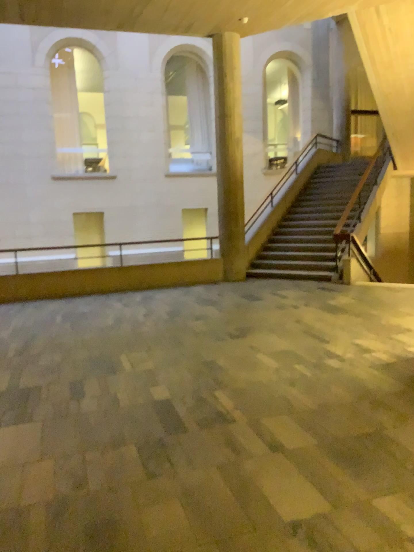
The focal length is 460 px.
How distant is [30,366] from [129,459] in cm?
208

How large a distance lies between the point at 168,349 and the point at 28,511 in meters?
2.64

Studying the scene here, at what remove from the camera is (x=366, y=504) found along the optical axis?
92.2 inches

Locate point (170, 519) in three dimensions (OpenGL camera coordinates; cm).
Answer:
(-18, -124, -229)

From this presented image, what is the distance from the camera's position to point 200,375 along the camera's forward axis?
420cm

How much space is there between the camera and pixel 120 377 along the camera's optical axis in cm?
421

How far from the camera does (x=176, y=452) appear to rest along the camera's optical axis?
9.51ft

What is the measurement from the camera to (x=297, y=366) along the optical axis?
4.35m

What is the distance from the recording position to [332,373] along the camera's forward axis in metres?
4.15

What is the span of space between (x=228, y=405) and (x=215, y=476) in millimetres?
951

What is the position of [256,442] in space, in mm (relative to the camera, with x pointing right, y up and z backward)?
(328, -1117, -2994)

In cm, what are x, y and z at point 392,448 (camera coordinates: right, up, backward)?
(115, -110, -285)

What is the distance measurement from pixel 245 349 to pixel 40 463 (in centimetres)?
254

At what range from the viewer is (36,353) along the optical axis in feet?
15.9

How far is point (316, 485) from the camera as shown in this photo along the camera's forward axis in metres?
2.52

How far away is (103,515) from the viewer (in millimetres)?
2336
